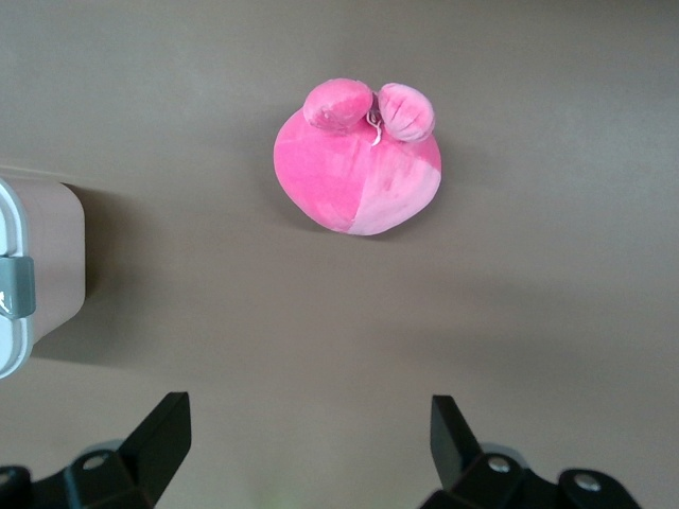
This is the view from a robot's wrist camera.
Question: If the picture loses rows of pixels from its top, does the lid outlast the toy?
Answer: yes

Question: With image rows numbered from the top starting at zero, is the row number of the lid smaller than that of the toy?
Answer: no

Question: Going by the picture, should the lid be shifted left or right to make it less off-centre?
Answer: right

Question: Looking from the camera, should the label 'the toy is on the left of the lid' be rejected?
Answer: yes

